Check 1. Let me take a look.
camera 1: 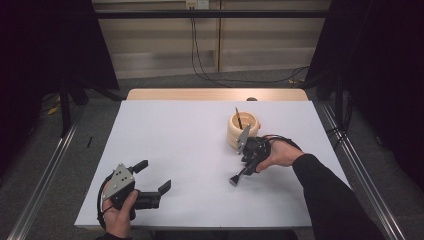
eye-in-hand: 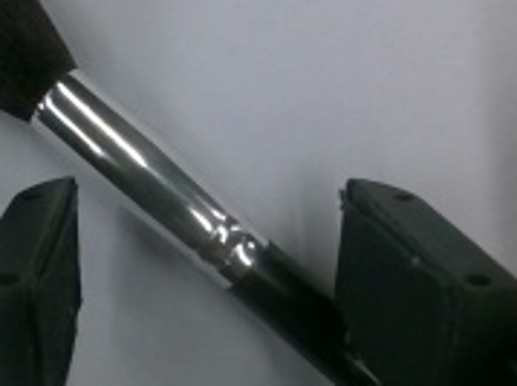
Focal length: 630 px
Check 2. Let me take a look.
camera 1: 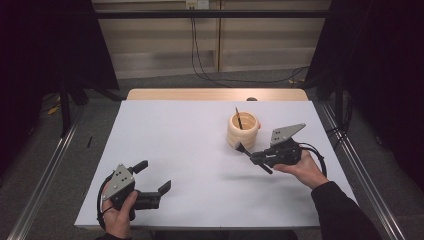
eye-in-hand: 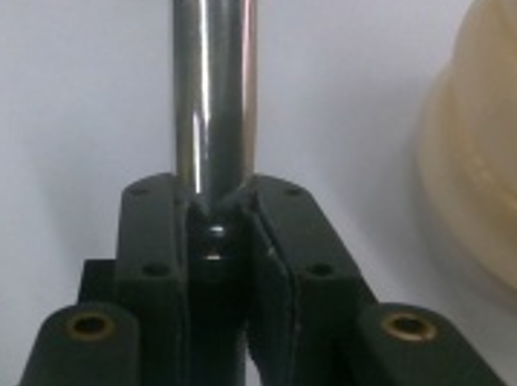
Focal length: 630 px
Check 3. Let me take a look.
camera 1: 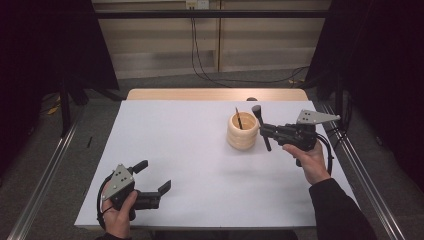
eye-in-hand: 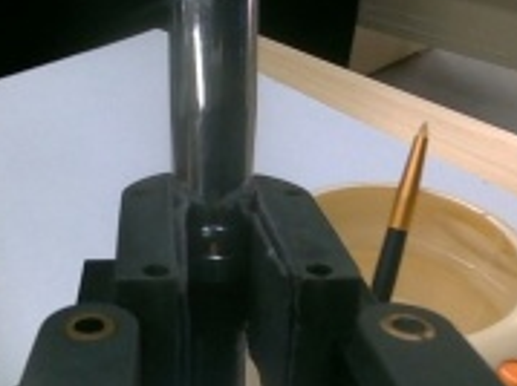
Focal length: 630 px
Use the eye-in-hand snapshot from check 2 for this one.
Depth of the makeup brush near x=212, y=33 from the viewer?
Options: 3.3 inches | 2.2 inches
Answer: 3.3 inches
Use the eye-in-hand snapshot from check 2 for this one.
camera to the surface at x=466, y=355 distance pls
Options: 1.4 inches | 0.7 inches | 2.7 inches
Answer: 2.7 inches
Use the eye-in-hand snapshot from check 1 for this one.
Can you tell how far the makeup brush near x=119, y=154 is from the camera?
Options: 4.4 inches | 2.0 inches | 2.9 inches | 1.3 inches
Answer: 4.4 inches
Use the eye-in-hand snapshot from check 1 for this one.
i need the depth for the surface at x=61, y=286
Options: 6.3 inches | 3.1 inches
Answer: 3.1 inches
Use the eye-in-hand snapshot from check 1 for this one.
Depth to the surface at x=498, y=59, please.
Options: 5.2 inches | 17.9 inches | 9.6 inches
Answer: 5.2 inches
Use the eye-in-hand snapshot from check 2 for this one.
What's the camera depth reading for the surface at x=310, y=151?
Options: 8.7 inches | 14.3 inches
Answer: 8.7 inches
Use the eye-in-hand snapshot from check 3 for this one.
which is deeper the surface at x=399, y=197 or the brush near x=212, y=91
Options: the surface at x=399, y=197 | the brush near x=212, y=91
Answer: the surface at x=399, y=197
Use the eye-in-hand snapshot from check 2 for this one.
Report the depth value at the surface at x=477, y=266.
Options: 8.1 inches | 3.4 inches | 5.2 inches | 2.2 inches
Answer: 8.1 inches
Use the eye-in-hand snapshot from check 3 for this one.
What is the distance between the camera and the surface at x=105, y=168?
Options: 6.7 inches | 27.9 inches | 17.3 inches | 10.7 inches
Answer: 17.3 inches
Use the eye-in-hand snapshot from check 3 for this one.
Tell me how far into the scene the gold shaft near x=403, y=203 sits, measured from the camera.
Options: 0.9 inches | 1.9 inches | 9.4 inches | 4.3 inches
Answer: 9.4 inches
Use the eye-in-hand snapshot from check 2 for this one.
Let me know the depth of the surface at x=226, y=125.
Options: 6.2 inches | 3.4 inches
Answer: 3.4 inches
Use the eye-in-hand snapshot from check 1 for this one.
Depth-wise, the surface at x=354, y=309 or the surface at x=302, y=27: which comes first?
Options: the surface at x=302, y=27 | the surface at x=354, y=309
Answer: the surface at x=354, y=309
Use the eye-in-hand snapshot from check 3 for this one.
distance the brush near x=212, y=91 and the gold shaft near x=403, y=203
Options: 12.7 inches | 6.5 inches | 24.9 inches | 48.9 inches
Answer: 6.5 inches
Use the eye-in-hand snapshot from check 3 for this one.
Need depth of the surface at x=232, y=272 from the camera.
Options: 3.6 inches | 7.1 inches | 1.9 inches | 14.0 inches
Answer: 3.6 inches
